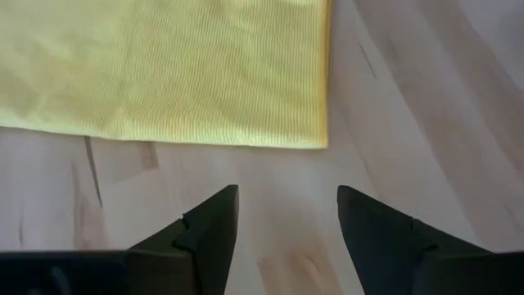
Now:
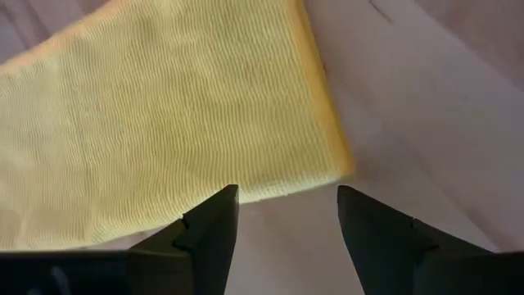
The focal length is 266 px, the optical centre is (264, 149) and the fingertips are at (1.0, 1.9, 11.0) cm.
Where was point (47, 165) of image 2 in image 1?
[85, 63]
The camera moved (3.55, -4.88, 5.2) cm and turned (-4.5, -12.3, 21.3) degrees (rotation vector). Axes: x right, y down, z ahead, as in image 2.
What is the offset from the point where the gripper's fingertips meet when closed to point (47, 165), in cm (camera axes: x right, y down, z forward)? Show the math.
Match in image 1: (85, 63)
Lens distortion: small
Without the rotation = (85, 63) rotated by (4.5, 12.3, -21.3) degrees = (135, 106)
Disparity in x = 135 - 47 = 88 px
Pixels from centre = 135 - 264 = -129 px
Depth = (focal length * move right - pixels from centre * move ahead) / disparity = (266 * 3.55 - (-129) * 5.2) / 88 = (944.3 - (-670.8)) / 88 = 1615.1 / 88 = 18.4 cm
Right of the camera ~ -15.2 cm
Down from the camera ~ 1.1 cm
Offset = (right, down, depth) - fingertips = (-15.2, 1.1, 18.4) - (1.0, 1.9, 11.0) = (-16.2, -0.8, 7.4) cm
Is that point where the fingertips would close? no
